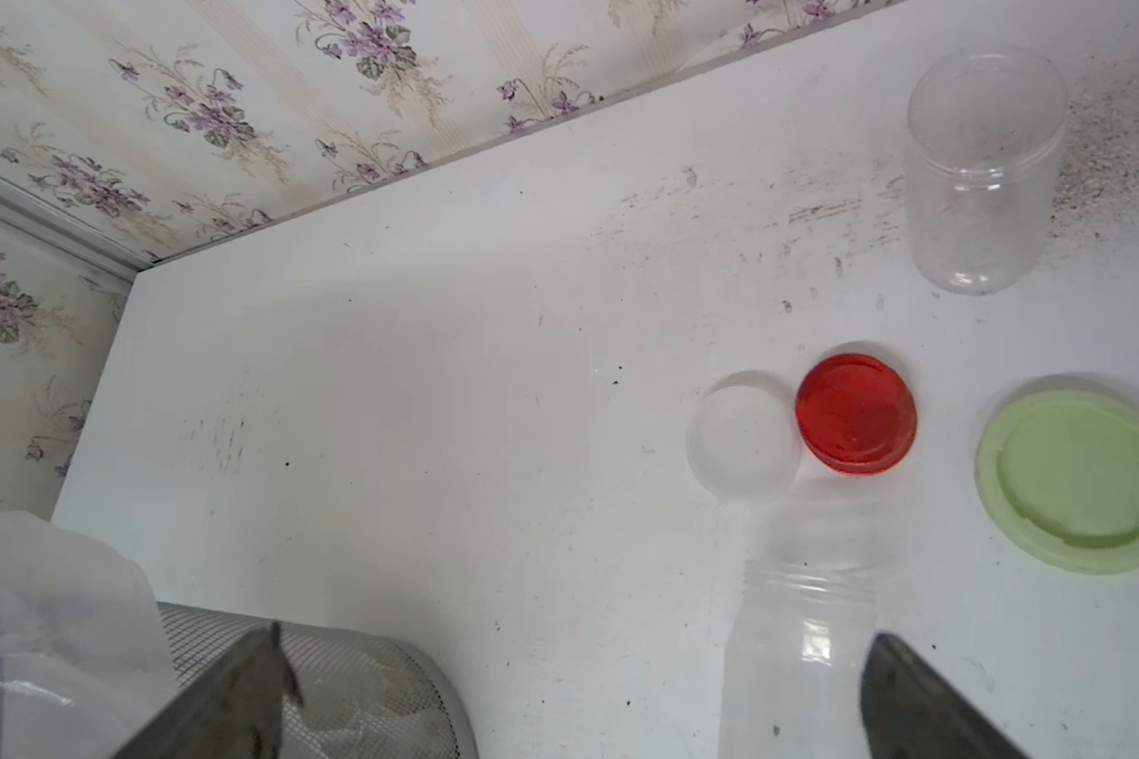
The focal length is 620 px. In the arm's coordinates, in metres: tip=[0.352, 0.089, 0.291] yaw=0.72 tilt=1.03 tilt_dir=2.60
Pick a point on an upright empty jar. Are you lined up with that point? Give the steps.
Upright empty jar: at (982, 176)
Where the gripper would land if lowered straight down: (818, 677)
Gap right in the image ~ 0.113 m
Gap up in the image ~ 0.182 m
Image right, in the arm's axes = (cos(yaw), sin(yaw)) = (cos(0.72), sin(0.72)) = (0.752, 0.659)
Image up, in the arm's axes = (-sin(yaw), cos(yaw)) = (-0.659, 0.752)
Move = gap right * image right + gap up * image up = 0.113 * (0.752, 0.659) + 0.182 * (-0.659, 0.752) = (-0.035, 0.211) m
New position = tip + move = (0.352, 0.089) + (-0.035, 0.211) = (0.317, 0.300) m
Distance to move = sqrt((-0.035)**2 + 0.211**2) = 0.214 m
Lined up (within 0.02 m)? 0.214 >= 0.02, so no
